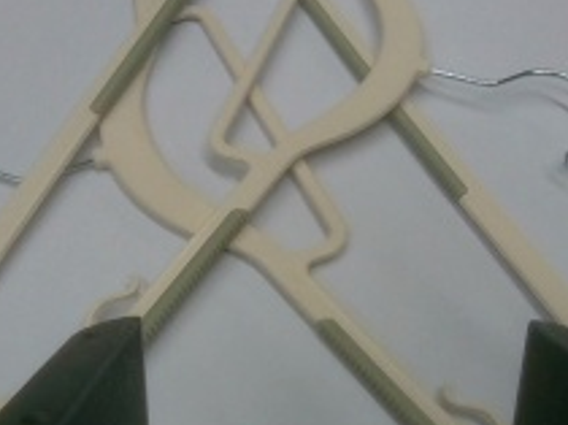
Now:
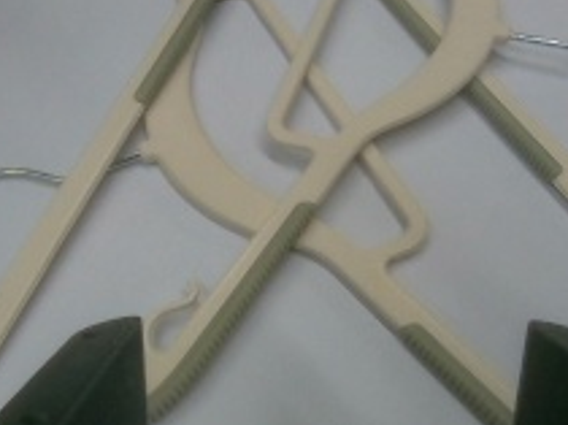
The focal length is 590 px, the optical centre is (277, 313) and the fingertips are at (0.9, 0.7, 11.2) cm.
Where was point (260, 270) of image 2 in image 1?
[195, 268]
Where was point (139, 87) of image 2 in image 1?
[95, 99]
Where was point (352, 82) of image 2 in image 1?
[289, 104]
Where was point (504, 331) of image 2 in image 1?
[410, 330]
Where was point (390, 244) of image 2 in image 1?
[313, 249]
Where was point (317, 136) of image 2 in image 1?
[255, 151]
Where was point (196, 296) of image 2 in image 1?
[137, 288]
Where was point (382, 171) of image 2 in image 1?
[310, 184]
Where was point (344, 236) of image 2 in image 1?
[273, 241]
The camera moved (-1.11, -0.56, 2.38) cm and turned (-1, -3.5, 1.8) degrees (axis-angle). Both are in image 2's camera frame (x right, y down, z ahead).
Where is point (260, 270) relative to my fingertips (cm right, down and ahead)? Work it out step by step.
Match in image 1: (195, 268)
Lens distortion: small
Without the rotation = (195, 268) rotated by (1, 3.5, -1.8) degrees = (230, 260)
Shift in x = 230 - 260 = -30 px
Pixels from centre = 230 - 277 = -47 px
Depth = (focal length * move right - pixels from centre * move ahead) / shift = (590 * (-1.11) - (-47) * 2.38) / (-30) = (-654.9 - (-111.86)) / (-30) = -543.04 / (-30) = 18.1 cm
Right of the camera = (x - centre x) * depth / focal length = (260 - 277) * 18.1 / 590 = -0.5 cm
Down from the camera = (y - centre y) * depth / focal length = (270 - 313) * 18.1 / 590 = -1.3 cm
From the fingertips = (right, down, depth) - fingertips = (-0.5, -1.3, 18.1) - (0.9, 0.7, 11.2) = (-1.4, -2.0, 6.9) cm
Would closing now pinch that exact spot? no
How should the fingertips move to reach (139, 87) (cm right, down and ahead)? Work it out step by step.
Match in image 1: (95, 99)
Lens distortion: small
Without the rotation = (95, 99) rotated by (1, 3.5, -1.8) degrees = (126, 96)
Shift in x = 126 - 139 = -13 px
Pixels from centre = 126 - 277 = -151 px
Depth = (focal length * move right - pixels from centre * move ahead) / shift = (590 * (-1.11) - (-151) * 2.38) / (-13) = (-654.9 - (-359.38)) / (-13) = -295.52 / (-13) = 22.7 cm
Right of the camera = (x - centre x) * depth / focal length = (139 - 277) * 22.7 / 590 = -5.3 cm
Down from the camera = (y - centre y) * depth / focal length = (87 - 313) * 22.7 / 590 = -8.7 cm
From the fingertips = (right, down, depth) - fingertips = (-5.3, -8.7, 22.7) - (0.9, 0.7, 11.2) = (-6.2, -9.4, 11.5) cm
Would closing now pinch that exact spot? no
